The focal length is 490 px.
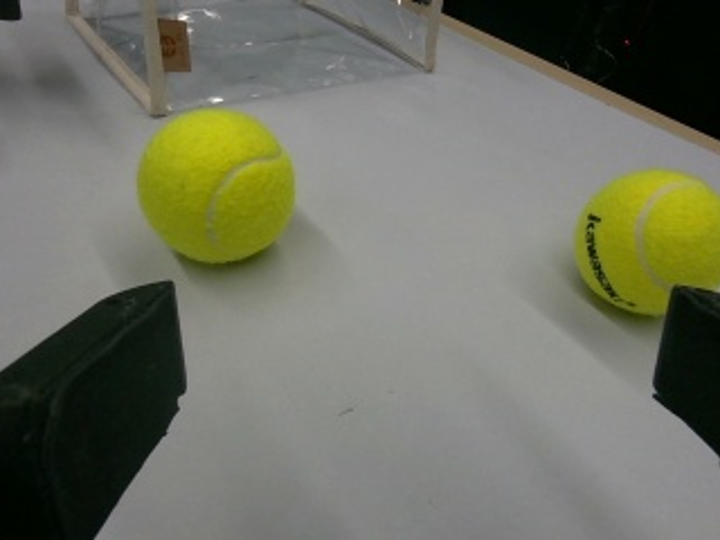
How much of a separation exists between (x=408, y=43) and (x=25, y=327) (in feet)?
1.406

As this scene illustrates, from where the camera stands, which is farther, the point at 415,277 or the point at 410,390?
the point at 415,277

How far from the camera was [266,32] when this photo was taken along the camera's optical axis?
18.52 inches

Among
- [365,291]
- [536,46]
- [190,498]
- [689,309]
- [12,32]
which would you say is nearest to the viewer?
[689,309]

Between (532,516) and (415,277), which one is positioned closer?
(532,516)

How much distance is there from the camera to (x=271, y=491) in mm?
156

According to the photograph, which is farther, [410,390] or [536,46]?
[536,46]

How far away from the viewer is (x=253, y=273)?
22.8 centimetres

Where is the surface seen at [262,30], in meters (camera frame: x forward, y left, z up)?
(0.476, 0.095, 0.233)

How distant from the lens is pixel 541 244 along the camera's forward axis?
26.7 cm

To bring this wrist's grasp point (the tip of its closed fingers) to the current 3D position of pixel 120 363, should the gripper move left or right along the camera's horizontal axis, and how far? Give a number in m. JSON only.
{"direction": "left", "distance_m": 0.046}

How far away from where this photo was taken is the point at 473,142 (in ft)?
1.141

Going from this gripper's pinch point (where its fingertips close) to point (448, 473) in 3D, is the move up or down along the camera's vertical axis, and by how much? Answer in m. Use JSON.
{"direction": "down", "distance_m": 0.063}

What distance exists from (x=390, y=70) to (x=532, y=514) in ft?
1.246

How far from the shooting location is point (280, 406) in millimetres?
179

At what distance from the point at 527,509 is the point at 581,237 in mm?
123

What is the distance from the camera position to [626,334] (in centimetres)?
22.2

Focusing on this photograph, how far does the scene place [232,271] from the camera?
0.228 metres

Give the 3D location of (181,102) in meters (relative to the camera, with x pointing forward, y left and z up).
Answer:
(0.344, 0.124, 0.117)

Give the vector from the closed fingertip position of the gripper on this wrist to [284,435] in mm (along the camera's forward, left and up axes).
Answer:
(59, 39, -51)

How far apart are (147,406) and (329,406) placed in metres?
0.111

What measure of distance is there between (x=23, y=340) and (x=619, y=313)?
257 mm

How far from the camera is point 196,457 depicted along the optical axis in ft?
0.532

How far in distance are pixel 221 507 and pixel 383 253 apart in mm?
138

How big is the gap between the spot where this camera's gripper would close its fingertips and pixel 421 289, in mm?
121

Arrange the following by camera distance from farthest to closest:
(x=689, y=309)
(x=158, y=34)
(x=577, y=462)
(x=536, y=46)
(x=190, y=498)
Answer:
(x=536, y=46), (x=158, y=34), (x=577, y=462), (x=190, y=498), (x=689, y=309)

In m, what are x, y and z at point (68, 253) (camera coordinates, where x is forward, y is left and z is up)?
(0.226, 0.132, 0.008)
